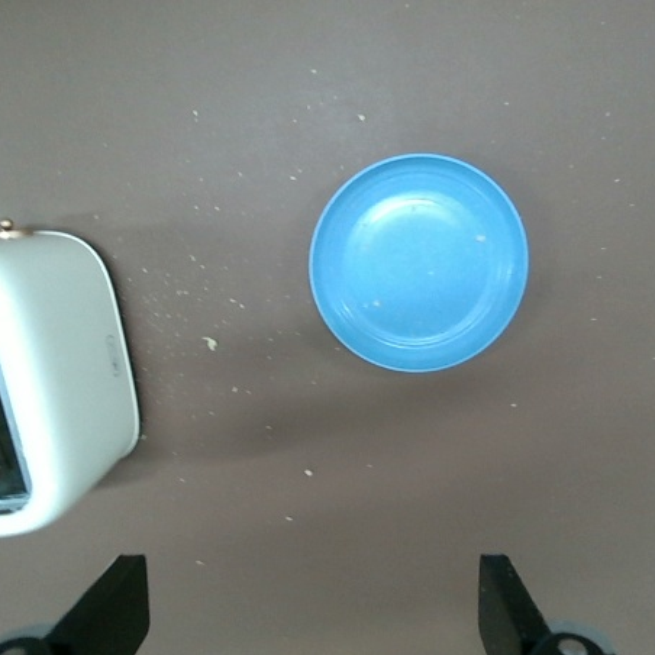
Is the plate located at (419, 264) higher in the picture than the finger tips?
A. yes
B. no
A. yes
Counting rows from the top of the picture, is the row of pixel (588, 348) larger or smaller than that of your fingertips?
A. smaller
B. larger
A. smaller
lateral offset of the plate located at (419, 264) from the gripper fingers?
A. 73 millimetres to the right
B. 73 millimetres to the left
A. 73 millimetres to the right
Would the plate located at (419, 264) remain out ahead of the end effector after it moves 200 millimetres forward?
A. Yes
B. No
A. Yes
